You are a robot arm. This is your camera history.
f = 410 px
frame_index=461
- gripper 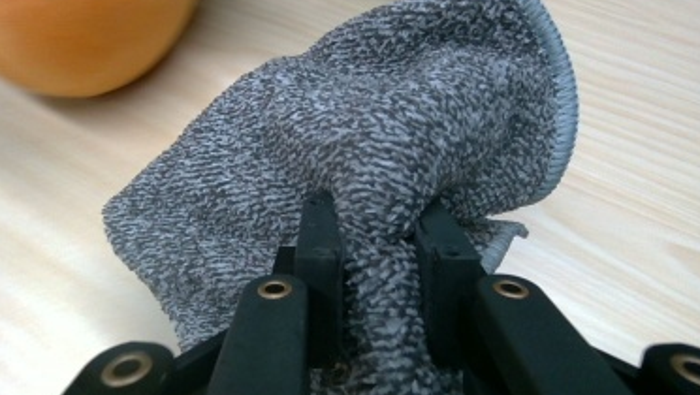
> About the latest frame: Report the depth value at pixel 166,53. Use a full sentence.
The distance between the lens and pixel 166,53 is 9.5 inches.
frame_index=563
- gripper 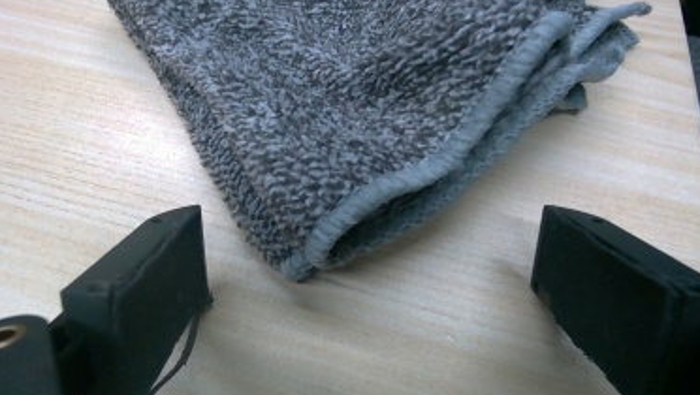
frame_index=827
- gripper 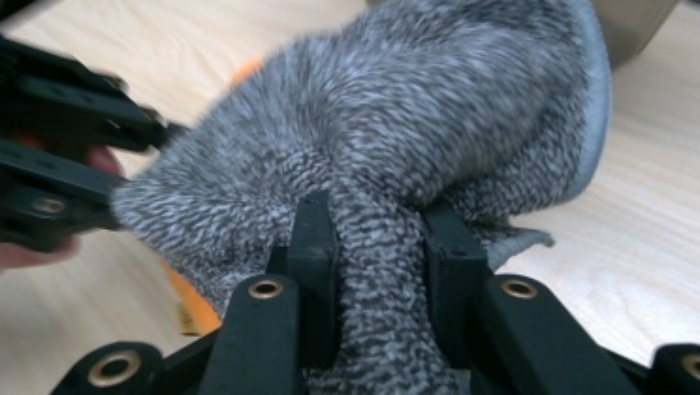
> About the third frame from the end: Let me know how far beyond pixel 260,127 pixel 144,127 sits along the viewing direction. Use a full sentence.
The additional distance from the camera to pixel 144,127, beyond pixel 260,127, is 3.5 inches.
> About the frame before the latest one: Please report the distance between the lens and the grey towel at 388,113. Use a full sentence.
In camera coordinates, the grey towel at 388,113 has a depth of 3.9 inches.
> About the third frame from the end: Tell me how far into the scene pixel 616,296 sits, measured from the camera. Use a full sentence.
In camera coordinates, pixel 616,296 has a depth of 7.1 inches.
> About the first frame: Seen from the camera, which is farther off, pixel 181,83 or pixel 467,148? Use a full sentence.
Looking at pixel 181,83 and pixel 467,148, the one further back is pixel 181,83.
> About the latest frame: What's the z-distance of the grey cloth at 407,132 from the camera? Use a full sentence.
The distance from the camera to the grey cloth at 407,132 is 3.4 inches.
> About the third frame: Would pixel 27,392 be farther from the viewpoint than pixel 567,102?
yes
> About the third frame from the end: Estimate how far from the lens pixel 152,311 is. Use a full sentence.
The camera is separated from pixel 152,311 by 6.5 inches.
